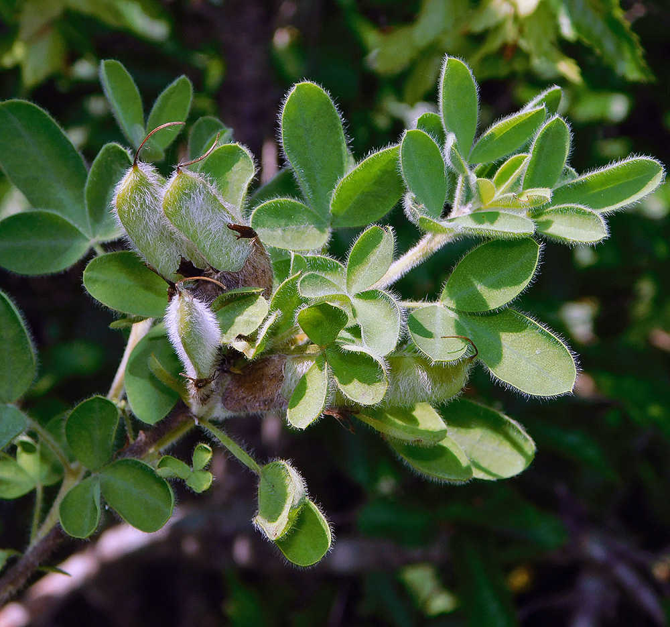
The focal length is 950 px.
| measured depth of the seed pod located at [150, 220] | 12.2 centimeters |
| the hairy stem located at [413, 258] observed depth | 13.2 centimeters |
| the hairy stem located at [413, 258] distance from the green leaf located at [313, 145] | 2.2 centimeters |
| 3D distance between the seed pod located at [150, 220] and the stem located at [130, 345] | 2.6 centimeters |
